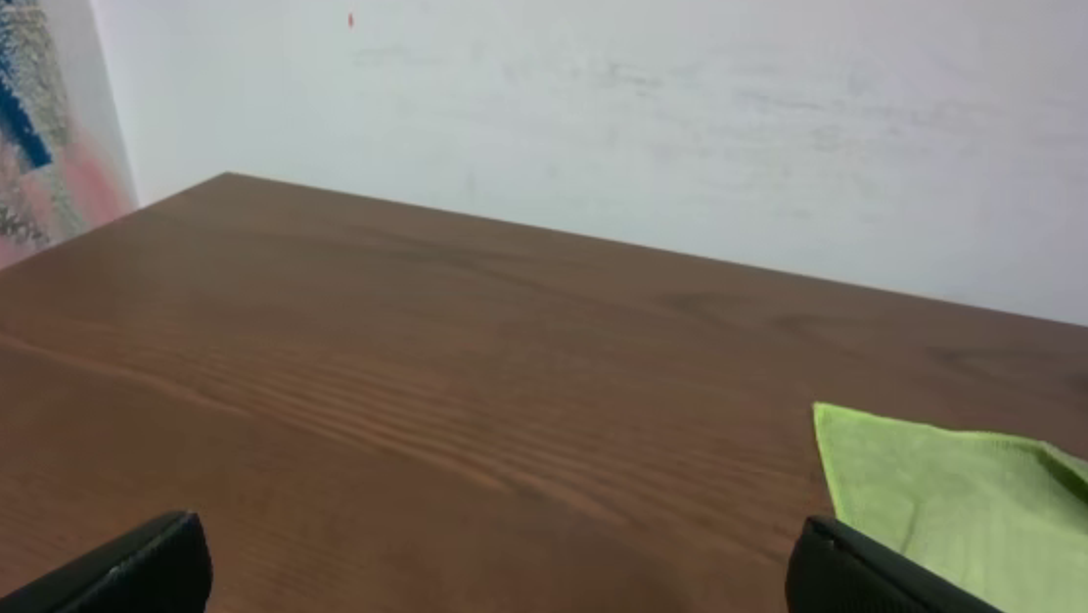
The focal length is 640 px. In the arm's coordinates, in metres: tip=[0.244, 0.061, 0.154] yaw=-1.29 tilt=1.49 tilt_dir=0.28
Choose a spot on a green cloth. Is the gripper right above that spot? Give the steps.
Green cloth: pixel (979, 500)
Spot straight below the gripper: below the picture
Offset right in the picture: about 0.277 m
Offset up in the picture: about 0.184 m
Picture right, in the arm's axes = (cos(yaw), sin(yaw)) = (cos(-1.29), sin(-1.29)) = (0.277, -0.961)
Picture up, in the arm's axes = (-sin(yaw), cos(yaw)) = (0.961, 0.277)
Move = offset right * picture right + offset up * picture up = 0.277 * (0.277, -0.961) + 0.184 * (0.961, 0.277) = (0.254, -0.215) m
Goal = tip + move = (0.244, 0.061) + (0.254, -0.215) = (0.498, -0.154) m
Distance to move = sqrt(0.254^2 + (-0.215)^2) = 0.333 m
Lined up (within 0.02 m)? 0.333 >= 0.02, so no
